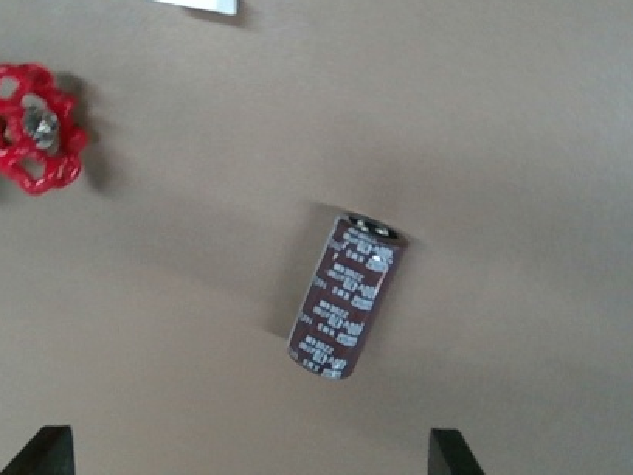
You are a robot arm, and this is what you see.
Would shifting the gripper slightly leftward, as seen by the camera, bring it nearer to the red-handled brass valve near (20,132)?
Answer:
yes
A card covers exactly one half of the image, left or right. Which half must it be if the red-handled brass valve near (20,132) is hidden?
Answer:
left
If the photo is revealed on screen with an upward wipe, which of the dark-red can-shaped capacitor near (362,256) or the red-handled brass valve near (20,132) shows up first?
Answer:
the dark-red can-shaped capacitor
